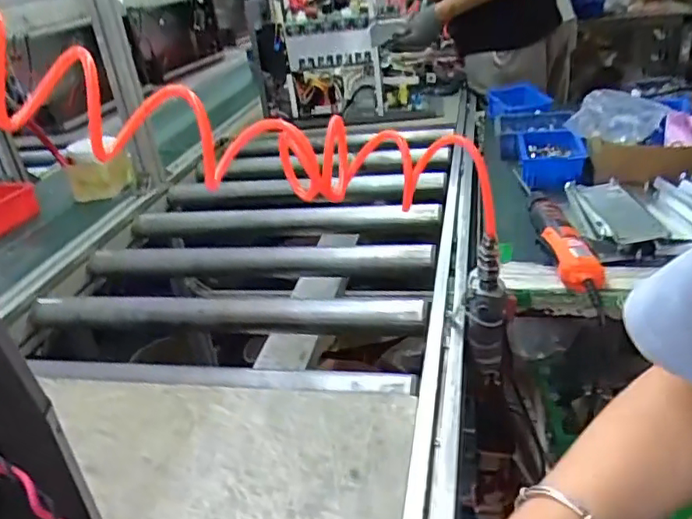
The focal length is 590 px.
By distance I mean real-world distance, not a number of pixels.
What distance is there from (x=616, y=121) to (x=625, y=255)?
0.286 m

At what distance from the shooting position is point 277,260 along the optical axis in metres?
0.930

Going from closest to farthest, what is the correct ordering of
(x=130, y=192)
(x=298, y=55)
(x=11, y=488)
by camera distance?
(x=11, y=488), (x=130, y=192), (x=298, y=55)

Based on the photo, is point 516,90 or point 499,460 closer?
point 499,460

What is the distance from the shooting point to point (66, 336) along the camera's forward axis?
1333mm

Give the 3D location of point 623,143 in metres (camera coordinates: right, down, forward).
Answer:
(0.422, -0.176, 0.890)

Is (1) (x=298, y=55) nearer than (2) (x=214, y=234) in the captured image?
No

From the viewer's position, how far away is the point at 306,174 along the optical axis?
561mm

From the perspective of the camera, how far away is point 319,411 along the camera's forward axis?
57.9cm

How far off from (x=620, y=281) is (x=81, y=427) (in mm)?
613

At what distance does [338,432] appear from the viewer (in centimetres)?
55.5

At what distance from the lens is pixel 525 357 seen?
1026 mm

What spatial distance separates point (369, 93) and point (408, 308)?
35.81 inches

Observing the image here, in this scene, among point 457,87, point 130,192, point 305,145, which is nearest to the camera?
point 305,145

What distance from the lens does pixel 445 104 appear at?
1.552 meters

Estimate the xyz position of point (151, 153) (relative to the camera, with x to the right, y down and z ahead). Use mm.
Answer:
(-402, -220, 1213)

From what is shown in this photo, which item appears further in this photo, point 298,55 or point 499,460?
point 298,55

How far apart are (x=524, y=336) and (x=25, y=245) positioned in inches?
36.48

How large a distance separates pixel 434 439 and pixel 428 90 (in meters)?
1.214

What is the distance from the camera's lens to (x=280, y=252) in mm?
927

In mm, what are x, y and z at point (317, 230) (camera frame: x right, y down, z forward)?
(-51, -53, 1058)

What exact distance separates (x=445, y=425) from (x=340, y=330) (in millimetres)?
258

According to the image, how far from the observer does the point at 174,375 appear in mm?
687
